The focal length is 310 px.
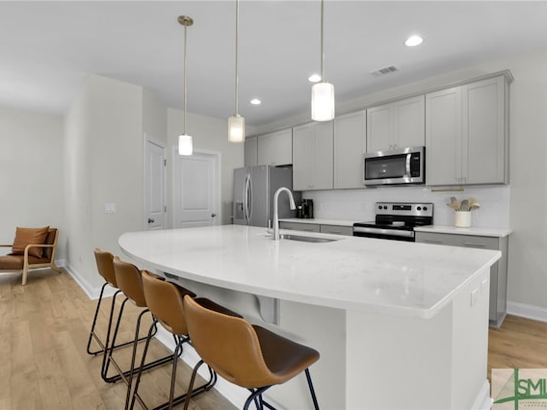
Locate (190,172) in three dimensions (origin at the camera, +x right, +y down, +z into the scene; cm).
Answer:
(-143, -56, 535)

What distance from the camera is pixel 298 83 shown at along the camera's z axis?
3.94 m

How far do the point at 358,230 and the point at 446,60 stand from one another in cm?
207

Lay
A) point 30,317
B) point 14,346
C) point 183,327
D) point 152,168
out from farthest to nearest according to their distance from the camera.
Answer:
point 152,168, point 30,317, point 14,346, point 183,327

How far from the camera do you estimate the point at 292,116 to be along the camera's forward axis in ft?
17.9

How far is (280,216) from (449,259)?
3.59m

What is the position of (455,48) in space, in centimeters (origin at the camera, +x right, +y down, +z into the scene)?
(178, -153, 296)

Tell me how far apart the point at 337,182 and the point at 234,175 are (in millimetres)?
1952

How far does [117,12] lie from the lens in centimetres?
251

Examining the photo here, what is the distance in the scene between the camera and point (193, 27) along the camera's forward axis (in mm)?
2717

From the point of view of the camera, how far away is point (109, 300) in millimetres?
3785

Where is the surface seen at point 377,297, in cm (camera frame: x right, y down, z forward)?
(30, 27, 88)

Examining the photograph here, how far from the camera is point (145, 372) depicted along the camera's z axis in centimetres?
218

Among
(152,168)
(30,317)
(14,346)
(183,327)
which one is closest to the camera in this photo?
(183,327)

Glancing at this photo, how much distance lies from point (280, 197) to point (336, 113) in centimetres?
154

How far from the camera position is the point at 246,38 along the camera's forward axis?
9.44ft

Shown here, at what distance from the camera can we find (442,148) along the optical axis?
3313 millimetres

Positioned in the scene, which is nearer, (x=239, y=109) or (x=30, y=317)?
(x=30, y=317)

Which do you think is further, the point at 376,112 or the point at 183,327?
the point at 376,112

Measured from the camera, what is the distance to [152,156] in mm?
4474

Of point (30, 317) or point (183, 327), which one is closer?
point (183, 327)

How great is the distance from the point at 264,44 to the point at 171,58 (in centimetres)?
104

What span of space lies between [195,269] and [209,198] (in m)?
4.45
